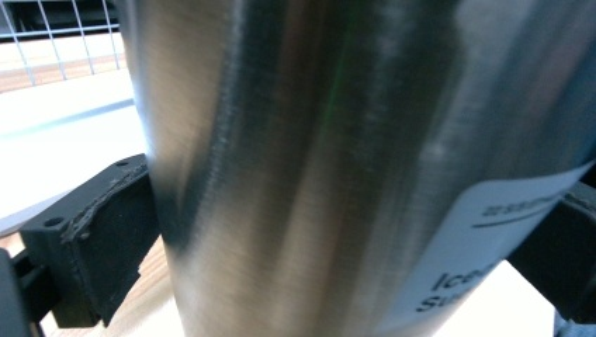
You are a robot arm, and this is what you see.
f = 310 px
Which is more close to camera, the spot at (132, 125) or the spot at (536, 301)? Reply in plain English.
Should be the spot at (536, 301).
Which one's nearer, the spot at (18, 183) or the spot at (66, 56)? Reply in plain English.
The closer one is the spot at (18, 183).
How distant is the spot at (66, 56) from the spot at (132, 125)? No need to be exact. Reply in plain English.
Straight line: 22 cm.
